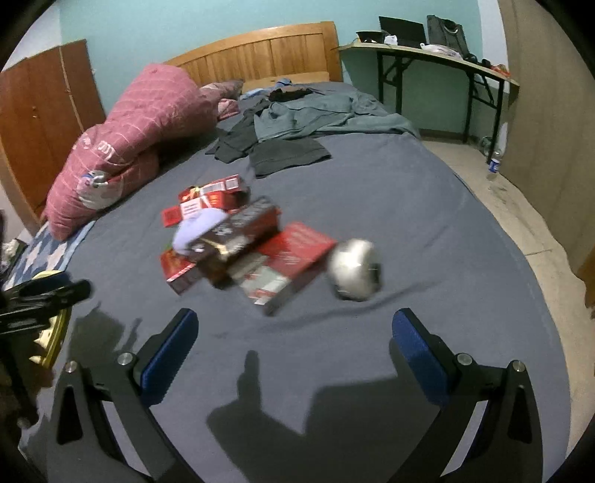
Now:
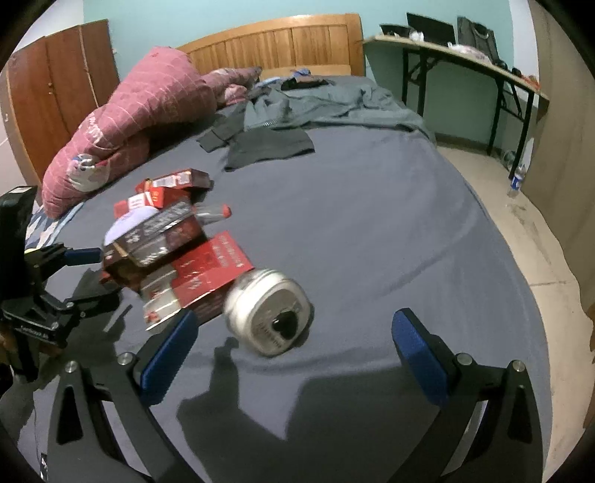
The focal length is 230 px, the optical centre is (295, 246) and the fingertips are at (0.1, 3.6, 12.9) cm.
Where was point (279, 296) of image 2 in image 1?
[370, 253]
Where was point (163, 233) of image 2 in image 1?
[252, 225]
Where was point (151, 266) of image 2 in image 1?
[235, 257]
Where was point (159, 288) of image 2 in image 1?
[254, 270]
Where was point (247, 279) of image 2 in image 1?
[343, 246]
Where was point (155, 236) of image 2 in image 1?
[245, 227]
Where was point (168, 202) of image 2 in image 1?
[225, 204]
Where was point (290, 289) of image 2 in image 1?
[374, 249]
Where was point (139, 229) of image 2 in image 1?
[228, 223]
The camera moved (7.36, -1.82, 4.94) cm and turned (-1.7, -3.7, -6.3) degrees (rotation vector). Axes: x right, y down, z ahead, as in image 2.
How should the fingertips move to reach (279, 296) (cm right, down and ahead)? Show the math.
Same point in image 1: (370, 253)
Lens distortion: small
Corrected for the turn = (370, 253) rotated by (1.7, 3.7, 6.3) degrees = (386, 255)
Disparity in x = 386 − 279 = 107 px
Pixels from centre = 386 − 295 = 91 px
Depth = (focal length × move right − pixels from centre × move ahead) ÷ disparity = (230 × 7.36 − 91 × 4.94) ÷ 107 = (1692.8 − 449.54) ÷ 107 = 1243.26 ÷ 107 = 11.6 cm
Right of the camera = (x − centre x) × depth ÷ focal length = (279 − 295) × 11.6 ÷ 230 = -0.8 cm
Down from the camera = (y − centre y) × depth ÷ focal length = (296 − 246) × 11.6 ÷ 230 = 2.5 cm
Offset = (right, down, depth) − fingertips = (-0.8, 2.5, 11.6) − (0.1, 3.6, 12.9) = (-0.9, -1.1, -1.3) cm
Between the fingers? maybe
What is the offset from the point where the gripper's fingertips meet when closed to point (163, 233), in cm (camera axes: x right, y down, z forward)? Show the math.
Same point in image 1: (252, 225)
Lens distortion: too large to triangulate
Depth by eye ≈ 14.6 cm
Right of the camera ≈ -9.5 cm
Down from the camera ≈ -0.9 cm
Offset = (right, down, depth) − fingertips = (-9.5, -0.9, 14.6) − (0.1, 3.6, 12.9) = (-9.6, -4.5, 1.7) cm
Between the fingers? no
